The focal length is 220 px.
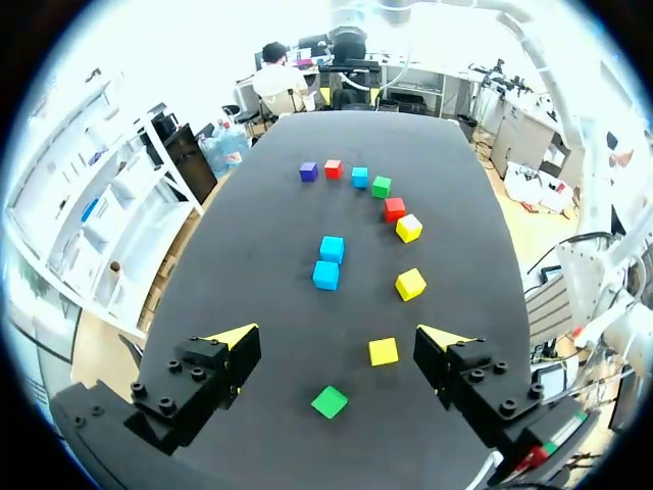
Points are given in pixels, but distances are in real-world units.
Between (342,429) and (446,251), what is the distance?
1.032ft

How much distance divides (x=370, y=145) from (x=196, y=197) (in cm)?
172.3

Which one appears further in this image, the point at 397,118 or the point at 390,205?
the point at 397,118

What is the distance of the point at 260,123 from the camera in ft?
7.098

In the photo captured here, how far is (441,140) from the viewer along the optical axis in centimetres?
53.4

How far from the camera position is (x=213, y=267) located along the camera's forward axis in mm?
358

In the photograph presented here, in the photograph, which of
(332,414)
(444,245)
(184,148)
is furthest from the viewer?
(184,148)

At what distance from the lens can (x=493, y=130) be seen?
190.8 centimetres

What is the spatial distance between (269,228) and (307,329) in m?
0.207

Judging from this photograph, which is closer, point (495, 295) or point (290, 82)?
point (495, 295)

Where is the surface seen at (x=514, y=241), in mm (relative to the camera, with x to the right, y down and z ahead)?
(1291, -61, 1156)

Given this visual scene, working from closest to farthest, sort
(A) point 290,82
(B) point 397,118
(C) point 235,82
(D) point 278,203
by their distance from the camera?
(D) point 278,203 → (B) point 397,118 → (A) point 290,82 → (C) point 235,82

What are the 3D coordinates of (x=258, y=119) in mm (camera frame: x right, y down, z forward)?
(-926, -1551, 2106)

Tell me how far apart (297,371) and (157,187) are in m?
2.149

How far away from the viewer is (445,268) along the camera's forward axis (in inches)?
12.34

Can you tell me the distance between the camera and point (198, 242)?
39.8 centimetres

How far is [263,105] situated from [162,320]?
2.370m

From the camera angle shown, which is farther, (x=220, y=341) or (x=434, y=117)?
(x=434, y=117)

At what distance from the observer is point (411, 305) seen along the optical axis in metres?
0.289

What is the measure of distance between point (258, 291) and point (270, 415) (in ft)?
0.640

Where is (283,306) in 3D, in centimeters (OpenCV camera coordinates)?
(-7.9, 8.5, 30.8)

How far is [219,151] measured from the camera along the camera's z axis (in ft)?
5.782

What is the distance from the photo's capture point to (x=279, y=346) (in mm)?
275
